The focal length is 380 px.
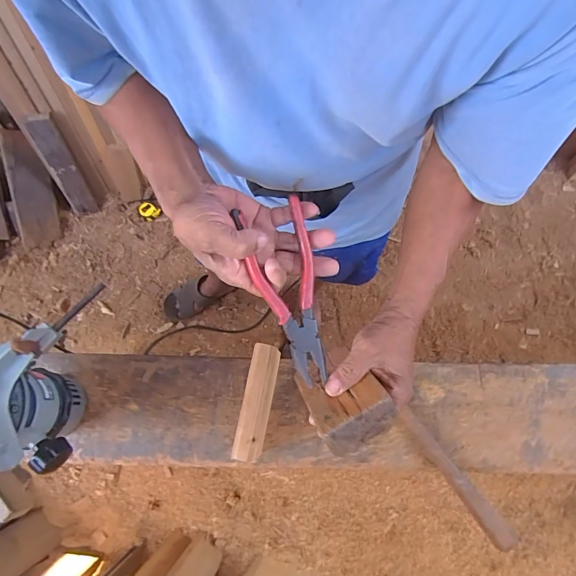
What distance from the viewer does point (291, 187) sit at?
449 mm

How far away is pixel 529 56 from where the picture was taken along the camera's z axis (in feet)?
0.789

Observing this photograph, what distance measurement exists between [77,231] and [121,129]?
1.183 meters

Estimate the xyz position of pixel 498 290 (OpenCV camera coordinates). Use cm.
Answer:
(73.9, 0.8, 133.7)

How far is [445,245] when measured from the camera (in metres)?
0.425

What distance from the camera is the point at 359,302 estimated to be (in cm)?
135.1

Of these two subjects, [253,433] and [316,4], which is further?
[253,433]

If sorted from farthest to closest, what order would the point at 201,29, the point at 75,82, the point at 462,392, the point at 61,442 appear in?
the point at 462,392
the point at 61,442
the point at 75,82
the point at 201,29

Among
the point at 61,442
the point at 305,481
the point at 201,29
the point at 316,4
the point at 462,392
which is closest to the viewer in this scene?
the point at 316,4

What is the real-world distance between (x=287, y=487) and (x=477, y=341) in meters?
0.800

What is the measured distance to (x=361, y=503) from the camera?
2.898 feet

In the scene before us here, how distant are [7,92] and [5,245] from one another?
1.719 feet

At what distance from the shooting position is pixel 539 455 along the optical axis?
24.49 inches

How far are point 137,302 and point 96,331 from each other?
0.536 feet

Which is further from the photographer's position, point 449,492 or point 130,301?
point 130,301

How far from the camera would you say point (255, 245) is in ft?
1.182

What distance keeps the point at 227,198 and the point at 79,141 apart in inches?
44.54

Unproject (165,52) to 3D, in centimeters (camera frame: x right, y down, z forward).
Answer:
(-9.3, -18.0, 28.9)

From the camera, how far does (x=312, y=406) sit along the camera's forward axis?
39.3cm

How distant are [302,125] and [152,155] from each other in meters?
0.161

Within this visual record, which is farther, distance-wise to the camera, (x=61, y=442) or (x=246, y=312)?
(x=246, y=312)

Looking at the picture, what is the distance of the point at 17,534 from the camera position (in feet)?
3.035

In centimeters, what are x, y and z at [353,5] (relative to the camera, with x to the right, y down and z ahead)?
(3.9, -16.9, 22.6)
